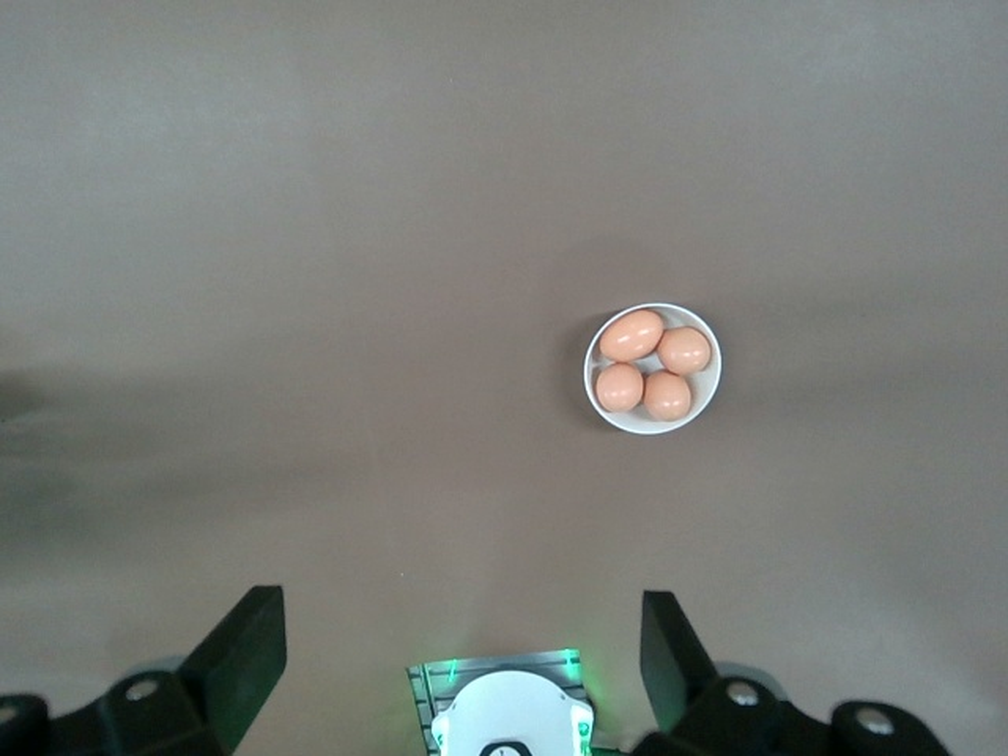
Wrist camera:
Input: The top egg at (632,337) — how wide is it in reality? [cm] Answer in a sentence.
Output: The estimated width of the top egg at (632,337) is 4 centimetres.
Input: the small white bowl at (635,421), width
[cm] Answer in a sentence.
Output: The span of the small white bowl at (635,421) from edge to edge is 12 centimetres.
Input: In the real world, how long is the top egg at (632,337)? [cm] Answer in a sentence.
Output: The actual length of the top egg at (632,337) is close to 6 centimetres.
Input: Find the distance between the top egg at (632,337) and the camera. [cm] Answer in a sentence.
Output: From where the picture was taken, the top egg at (632,337) is about 52 centimetres away.
